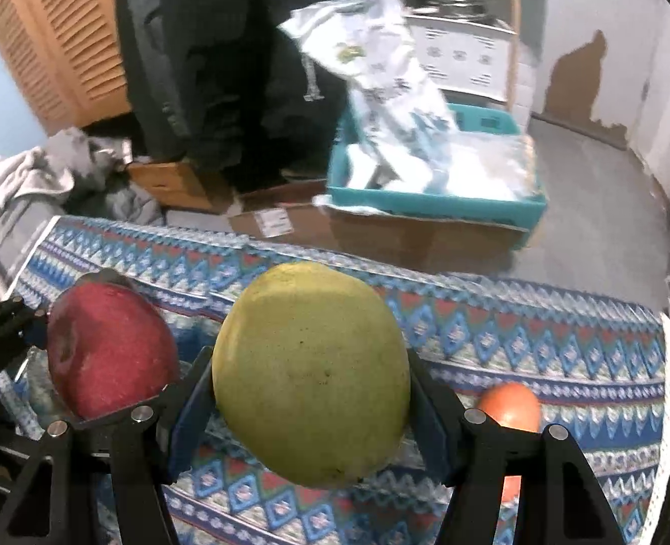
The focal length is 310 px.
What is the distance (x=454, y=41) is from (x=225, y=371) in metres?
0.656

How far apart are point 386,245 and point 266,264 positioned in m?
0.255

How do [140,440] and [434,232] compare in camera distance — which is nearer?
[140,440]

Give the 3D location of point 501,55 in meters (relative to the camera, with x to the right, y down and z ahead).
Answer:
(0.339, -0.421, 0.433)

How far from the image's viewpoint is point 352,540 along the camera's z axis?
0.196 metres

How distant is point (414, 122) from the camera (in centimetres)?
43.6

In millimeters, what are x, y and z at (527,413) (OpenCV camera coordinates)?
(160, 113, 200)

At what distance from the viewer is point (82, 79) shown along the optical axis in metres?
0.531

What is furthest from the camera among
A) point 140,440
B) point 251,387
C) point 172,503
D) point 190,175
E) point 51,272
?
point 190,175

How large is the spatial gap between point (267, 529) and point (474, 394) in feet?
0.749

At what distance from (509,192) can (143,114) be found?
73.9 centimetres

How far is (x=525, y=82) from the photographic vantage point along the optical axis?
702 millimetres

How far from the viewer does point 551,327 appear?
0.881ft

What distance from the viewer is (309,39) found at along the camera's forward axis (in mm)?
353

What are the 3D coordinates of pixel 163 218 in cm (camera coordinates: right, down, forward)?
(-60.2, -19.5, 96.8)

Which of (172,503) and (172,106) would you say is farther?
(172,106)

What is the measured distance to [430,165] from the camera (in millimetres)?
466

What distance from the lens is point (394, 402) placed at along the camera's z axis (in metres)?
0.089

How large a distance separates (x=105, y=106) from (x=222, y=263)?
736 mm

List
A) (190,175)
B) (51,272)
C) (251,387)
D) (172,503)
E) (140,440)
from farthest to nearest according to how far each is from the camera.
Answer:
(190,175) → (51,272) → (172,503) → (251,387) → (140,440)

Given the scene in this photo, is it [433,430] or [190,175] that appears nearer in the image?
[433,430]

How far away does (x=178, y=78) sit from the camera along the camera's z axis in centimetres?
40.7

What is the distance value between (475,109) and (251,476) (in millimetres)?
694
